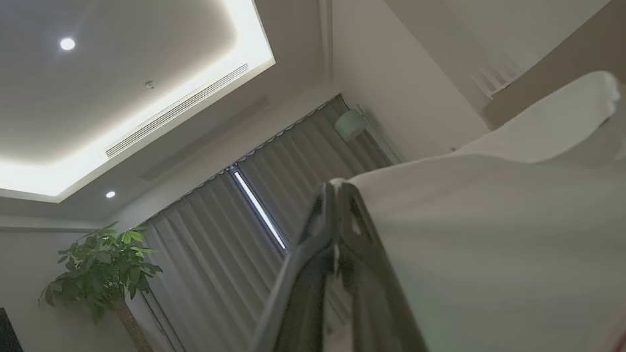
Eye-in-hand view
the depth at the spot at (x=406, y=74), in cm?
204.1 cm
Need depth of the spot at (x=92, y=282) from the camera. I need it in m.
2.586 m
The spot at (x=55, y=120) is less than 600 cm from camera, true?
Yep
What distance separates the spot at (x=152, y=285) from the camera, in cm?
350.7 cm
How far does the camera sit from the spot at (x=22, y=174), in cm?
258.6 cm
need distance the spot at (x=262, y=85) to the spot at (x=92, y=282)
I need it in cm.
216.1 cm
